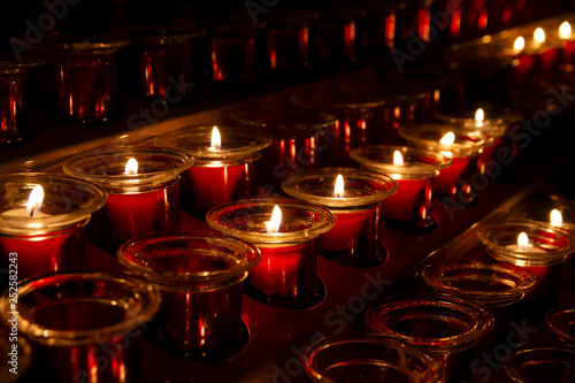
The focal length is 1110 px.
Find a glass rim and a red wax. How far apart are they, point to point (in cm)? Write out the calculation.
Glass rim: pixel (190, 276), depth ≈ 55.2 cm
Red wax: pixel (280, 270), depth ≈ 62.8 cm
Offset in the image plane ≈ 4.4 cm
Depth offset = 62.8 − 55.2 = 7.6 cm
Distance = √(offset in the image plane² + depth offset²) = √(4.4² + 7.6²) = 8.8 cm
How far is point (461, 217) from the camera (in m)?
0.827
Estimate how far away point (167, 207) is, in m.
0.636
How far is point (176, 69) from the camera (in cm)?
71.9
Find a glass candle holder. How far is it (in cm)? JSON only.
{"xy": [194, 289], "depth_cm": 55.9}
